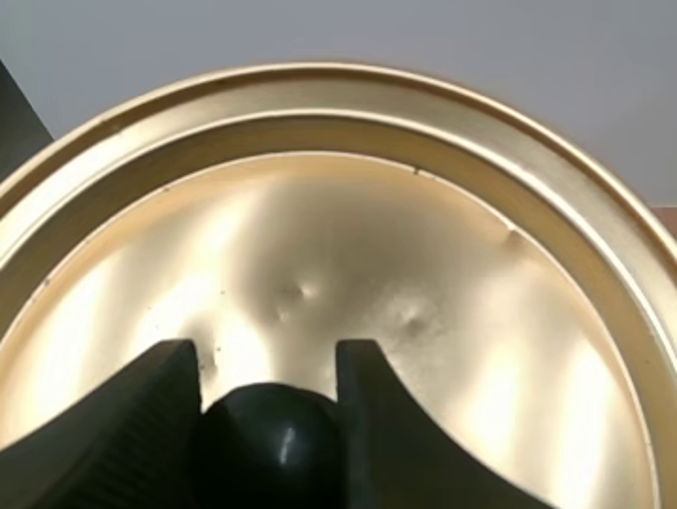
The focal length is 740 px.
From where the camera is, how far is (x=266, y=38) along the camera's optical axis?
0.53 m

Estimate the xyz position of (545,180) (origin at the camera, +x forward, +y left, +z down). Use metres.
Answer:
(0.155, -0.044, -0.016)

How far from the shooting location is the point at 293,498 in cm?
11.7

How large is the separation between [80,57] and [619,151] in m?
0.43

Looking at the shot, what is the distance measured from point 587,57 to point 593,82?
21 mm

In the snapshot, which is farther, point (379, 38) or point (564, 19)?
point (379, 38)

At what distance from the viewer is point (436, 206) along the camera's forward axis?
0.547ft

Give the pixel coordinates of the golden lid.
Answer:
(485, 359)

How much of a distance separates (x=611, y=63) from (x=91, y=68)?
0.40m

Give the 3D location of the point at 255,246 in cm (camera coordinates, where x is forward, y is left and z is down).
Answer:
(17.0, 1.9, -0.2)

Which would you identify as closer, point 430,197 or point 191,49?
point 430,197

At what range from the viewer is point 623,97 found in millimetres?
506

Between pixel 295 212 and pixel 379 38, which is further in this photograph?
pixel 379 38

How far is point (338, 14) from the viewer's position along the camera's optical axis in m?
0.50

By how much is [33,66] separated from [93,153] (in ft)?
1.61

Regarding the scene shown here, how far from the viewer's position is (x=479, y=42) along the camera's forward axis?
0.50 m

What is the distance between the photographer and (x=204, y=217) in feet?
0.57

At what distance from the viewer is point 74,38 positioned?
1.866 feet
